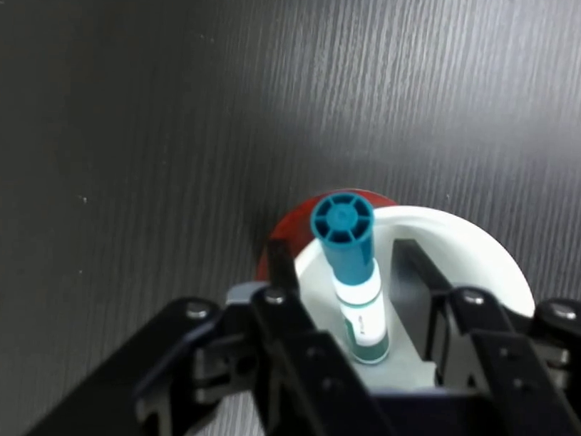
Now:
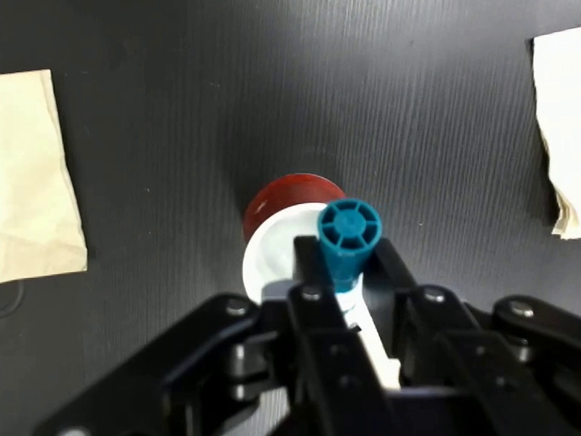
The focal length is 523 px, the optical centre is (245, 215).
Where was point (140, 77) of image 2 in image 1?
[90, 16]
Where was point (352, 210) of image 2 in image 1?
moved
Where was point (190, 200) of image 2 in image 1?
[153, 221]
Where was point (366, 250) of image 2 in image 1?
on the gripper
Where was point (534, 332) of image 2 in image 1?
on the gripper
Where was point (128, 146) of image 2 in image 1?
[60, 126]
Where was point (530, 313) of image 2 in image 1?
on the gripper
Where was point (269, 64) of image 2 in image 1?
[293, 13]
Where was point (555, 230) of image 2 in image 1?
out of view
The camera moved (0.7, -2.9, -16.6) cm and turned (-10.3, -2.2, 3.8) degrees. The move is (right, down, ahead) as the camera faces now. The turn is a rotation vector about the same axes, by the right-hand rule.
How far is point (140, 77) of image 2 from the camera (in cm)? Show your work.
Match in image 1: (90, 16)
Lens distortion: small
With the camera's turn undone = (90, 16) rotated by (10.3, 2.2, -3.8) degrees = (82, -86)
Parallax in y = -86 - 77 = -163 px
Pixels from centre = -86 - 215 = -301 px
Depth = (focal length * move down - pixels from centre * move ahead) / parallax = (523 * (-2.9) - (-301) * (-16.6)) / (-163) = (-1516.7 - 4996.6) / (-163) = -6513.3 / (-163) = 40.0 cm
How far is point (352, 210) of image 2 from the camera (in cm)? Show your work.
Match in image 1: it moved, so can't triangulate
Estimated depth ≈ 15.8 cm
